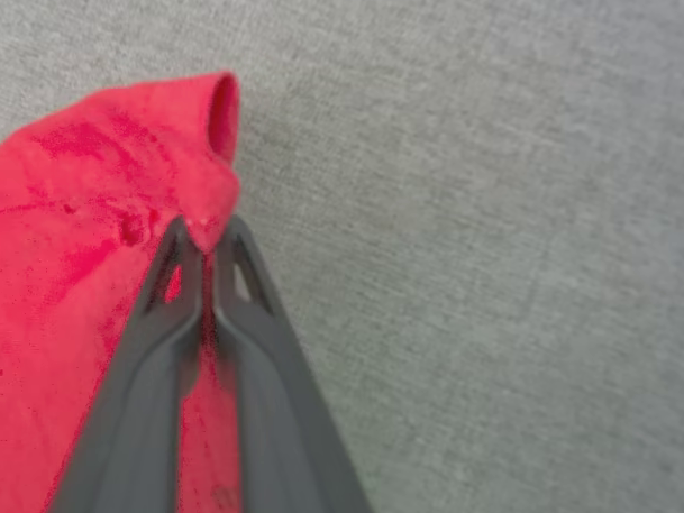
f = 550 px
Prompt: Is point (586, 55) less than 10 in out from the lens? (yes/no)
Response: Yes

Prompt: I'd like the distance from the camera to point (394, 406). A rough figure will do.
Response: 6 in

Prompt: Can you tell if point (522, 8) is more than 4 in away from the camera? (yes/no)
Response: Yes

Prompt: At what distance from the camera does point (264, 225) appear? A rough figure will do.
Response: 5 in

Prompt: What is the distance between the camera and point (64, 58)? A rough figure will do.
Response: 5 in

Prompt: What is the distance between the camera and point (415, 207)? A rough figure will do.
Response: 6 in

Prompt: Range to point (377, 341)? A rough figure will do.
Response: 6 in

